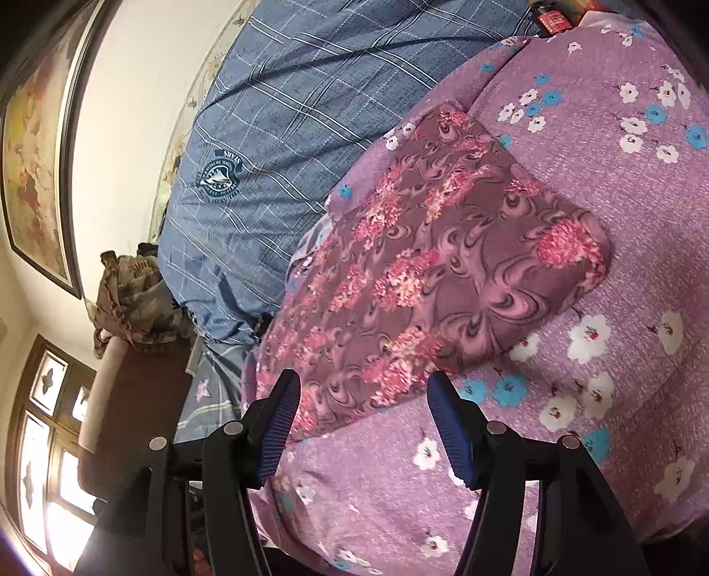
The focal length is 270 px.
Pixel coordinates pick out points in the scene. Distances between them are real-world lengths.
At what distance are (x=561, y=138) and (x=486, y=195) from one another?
8.8 cm

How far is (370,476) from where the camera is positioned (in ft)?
0.640

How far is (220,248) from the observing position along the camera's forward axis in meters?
0.588

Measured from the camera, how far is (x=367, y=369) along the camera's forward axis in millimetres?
194

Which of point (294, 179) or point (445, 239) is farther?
point (294, 179)

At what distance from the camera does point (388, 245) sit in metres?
0.233

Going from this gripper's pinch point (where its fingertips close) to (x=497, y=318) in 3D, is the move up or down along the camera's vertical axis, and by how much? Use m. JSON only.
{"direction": "up", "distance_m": 0.030}

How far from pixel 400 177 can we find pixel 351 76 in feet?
0.743

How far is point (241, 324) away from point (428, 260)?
657 millimetres

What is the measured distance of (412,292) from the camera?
17.9 centimetres

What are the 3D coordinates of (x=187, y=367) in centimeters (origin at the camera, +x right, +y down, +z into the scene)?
(-61.4, 22.5, 81.3)

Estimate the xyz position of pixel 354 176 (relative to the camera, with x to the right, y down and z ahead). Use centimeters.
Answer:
(-0.7, -18.1, 35.9)

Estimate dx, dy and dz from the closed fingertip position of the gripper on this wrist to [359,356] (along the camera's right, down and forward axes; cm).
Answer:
(-0.1, 0.3, 7.7)

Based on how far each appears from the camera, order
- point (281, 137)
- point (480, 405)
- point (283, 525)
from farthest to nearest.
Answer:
1. point (281, 137)
2. point (283, 525)
3. point (480, 405)

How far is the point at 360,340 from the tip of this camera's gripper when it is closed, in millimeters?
83

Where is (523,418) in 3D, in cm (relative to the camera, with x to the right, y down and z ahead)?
(8.9, 6.3, 12.0)

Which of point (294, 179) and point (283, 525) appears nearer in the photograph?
point (283, 525)

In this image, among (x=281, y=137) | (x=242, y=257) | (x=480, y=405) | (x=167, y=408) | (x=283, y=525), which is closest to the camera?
(x=480, y=405)

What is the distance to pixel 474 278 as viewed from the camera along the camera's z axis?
13.5 cm

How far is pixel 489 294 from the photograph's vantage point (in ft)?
0.409

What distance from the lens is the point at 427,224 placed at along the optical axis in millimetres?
199

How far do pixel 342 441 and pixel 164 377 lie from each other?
82.5 centimetres

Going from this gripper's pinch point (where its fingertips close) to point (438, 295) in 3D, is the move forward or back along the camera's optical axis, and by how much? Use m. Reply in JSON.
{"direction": "forward", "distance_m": 0.025}

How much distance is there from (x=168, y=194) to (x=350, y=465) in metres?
1.030

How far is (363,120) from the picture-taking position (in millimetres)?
363

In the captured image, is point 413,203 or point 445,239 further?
point 413,203

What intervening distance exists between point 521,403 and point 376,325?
0.115 m
